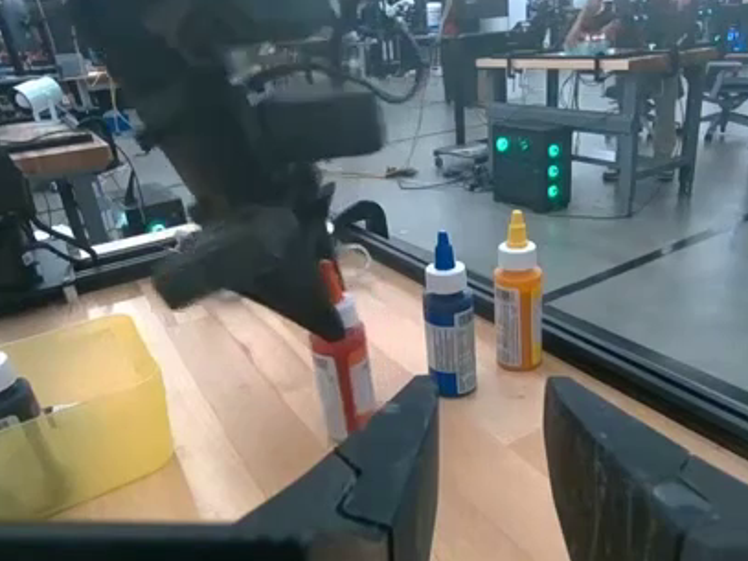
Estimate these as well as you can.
**Before I do anything, I need to know how wide the blue bottle @ 449,320 is.**
Approximately 3.3 cm.

**How long is the orange bottle @ 521,295?**
Approximately 12.2 cm.

**Would a 5 cm slot accommodate the orange bottle @ 521,295 widthwise? (yes/no)**
Yes.

**From the orange bottle @ 521,295, how far is the blue bottle @ 449,320?**
Approximately 6.4 cm.

